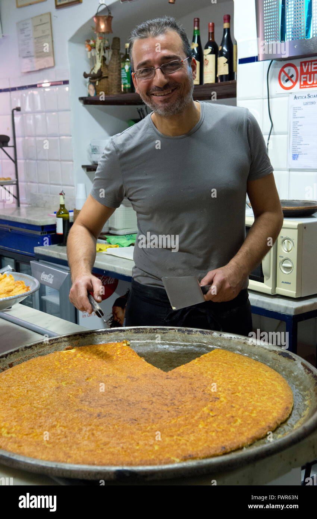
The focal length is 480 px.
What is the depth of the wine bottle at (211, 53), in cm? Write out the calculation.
Opposite edges: (211, 22), (210, 83)
Real size ≈ 38.1 cm
Size in pixels = √((211 - 210)² + (83 - 22)²) = 61 px
Depth = focal length × real size / size in pixels = 480 × 38.1 / 61 = 299.8 cm
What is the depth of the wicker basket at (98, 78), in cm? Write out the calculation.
Opposite edges: (104, 56), (104, 94)
Real size ≈ 30.4 cm
Size in pixels = 94 - 56 = 38 px
Depth = focal length × real size / size in pixels = 480 × 30.4 / 38 = 384.0 cm
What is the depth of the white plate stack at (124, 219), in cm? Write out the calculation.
Opposite edges: (125, 199), (125, 234)
Real size ≈ 27.2 cm
Size in pixels = 234 - 199 = 35 px
Depth = focal length × real size / size in pixels = 480 × 27.2 / 35 = 373.0 cm
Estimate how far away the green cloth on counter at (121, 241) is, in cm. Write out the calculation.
Opposite edges: (106, 240), (135, 238)
Real size ≈ 21.6 cm
Size in pixels = √((135 - 106)² + (240 - 238)²) = 29 px
Depth = focal length × real size / size in pixels = 480 × 21.6 / 29 = 357.5 cm
